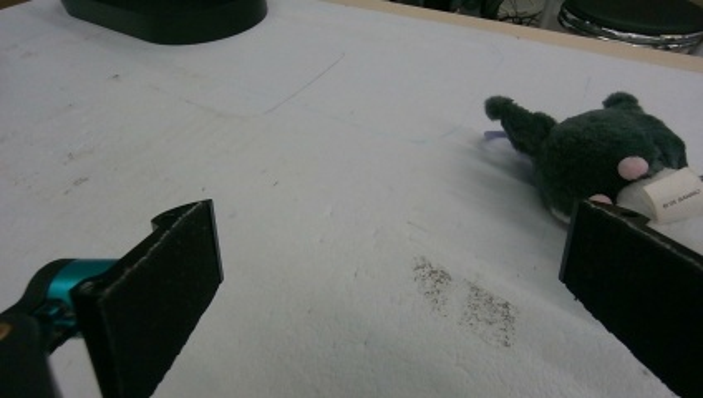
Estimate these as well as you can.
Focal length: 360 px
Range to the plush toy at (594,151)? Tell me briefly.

The plush toy at (594,151) is at a depth of 16.1 cm.

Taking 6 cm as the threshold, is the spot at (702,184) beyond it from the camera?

Yep

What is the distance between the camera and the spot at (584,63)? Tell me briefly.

From where the picture was taken, the spot at (584,63) is about 31.1 cm away.

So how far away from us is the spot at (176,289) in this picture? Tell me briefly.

The estimated depth of the spot at (176,289) from the camera is 7.0 cm.

